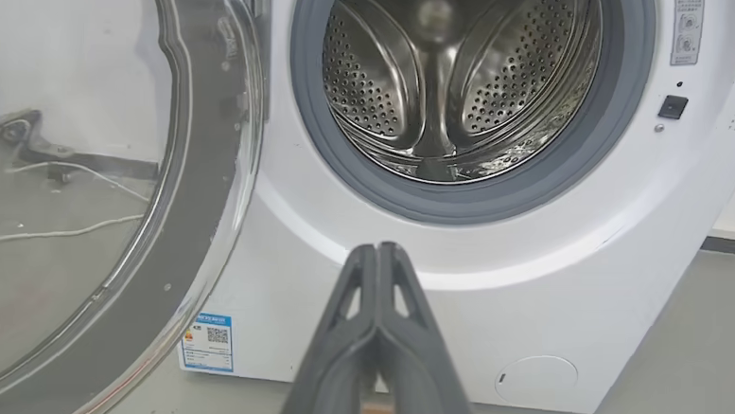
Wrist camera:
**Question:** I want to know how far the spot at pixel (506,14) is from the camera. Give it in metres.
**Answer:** 0.782

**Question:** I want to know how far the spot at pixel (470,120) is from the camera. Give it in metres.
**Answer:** 0.871

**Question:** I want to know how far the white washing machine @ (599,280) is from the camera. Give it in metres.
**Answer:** 0.537

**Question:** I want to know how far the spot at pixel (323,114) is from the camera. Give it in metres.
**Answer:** 0.476

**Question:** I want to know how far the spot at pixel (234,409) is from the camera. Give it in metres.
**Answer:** 0.643

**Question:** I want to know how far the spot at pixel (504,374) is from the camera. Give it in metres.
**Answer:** 0.629

